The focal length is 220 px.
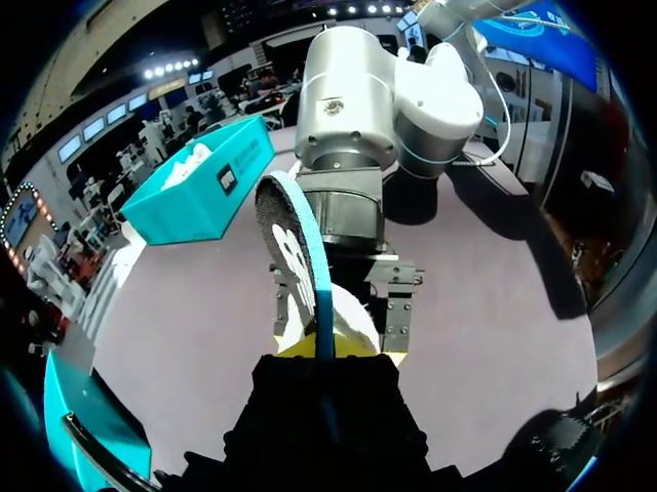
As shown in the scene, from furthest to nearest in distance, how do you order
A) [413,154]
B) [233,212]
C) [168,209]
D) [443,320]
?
[233,212] > [168,209] > [413,154] > [443,320]

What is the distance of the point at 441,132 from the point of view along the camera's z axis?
177mm

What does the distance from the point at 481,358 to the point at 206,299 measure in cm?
38.1

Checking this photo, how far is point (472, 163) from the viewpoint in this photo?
392 mm

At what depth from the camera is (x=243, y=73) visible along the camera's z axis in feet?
10.822

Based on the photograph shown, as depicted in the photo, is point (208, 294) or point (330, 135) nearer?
point (330, 135)

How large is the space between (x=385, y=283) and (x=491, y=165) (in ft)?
1.405

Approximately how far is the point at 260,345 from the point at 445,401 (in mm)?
218

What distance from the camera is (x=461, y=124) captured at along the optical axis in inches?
6.26

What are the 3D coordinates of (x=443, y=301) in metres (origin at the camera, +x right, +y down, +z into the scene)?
(0.139, 0.060, 0.226)

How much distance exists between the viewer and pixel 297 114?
4.484 feet

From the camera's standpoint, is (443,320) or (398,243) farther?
(398,243)

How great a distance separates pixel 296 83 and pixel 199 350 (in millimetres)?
4114

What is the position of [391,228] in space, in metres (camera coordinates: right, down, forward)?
(0.099, -0.035, 0.319)

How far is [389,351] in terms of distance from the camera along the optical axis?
6.18 inches

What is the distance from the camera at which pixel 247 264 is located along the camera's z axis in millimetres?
331

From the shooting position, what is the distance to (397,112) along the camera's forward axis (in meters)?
0.195
